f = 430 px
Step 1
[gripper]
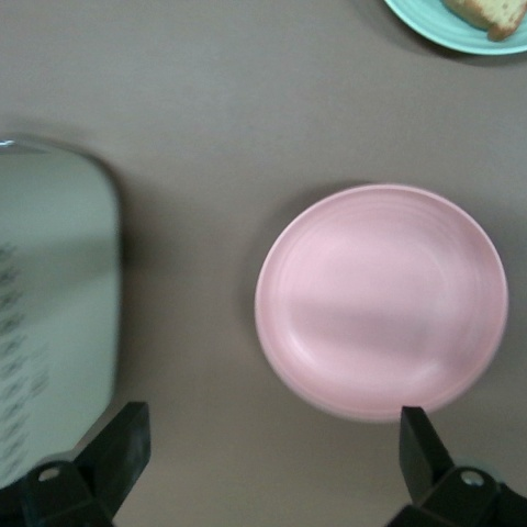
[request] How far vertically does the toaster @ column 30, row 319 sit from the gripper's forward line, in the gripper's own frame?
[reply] 26 mm up
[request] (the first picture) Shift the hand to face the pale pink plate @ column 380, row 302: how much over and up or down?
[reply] 76 mm to the right / 16 mm up
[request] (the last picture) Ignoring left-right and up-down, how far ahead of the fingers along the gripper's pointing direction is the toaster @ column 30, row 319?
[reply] roughly 80 mm
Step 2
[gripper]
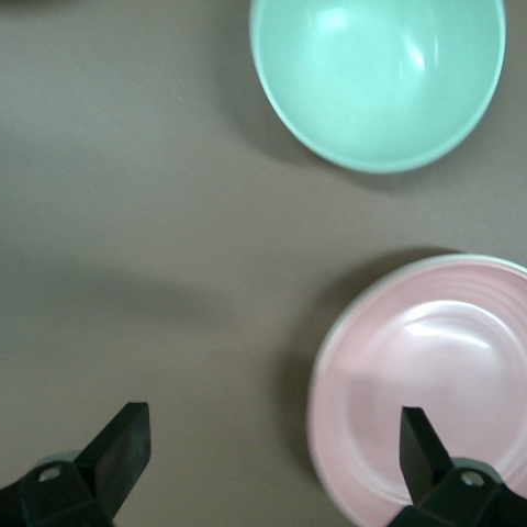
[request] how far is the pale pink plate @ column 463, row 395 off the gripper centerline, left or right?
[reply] 122 mm to the right
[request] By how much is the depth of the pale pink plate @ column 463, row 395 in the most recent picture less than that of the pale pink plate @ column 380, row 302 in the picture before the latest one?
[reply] 67 mm
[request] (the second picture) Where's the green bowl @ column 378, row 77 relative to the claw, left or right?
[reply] right
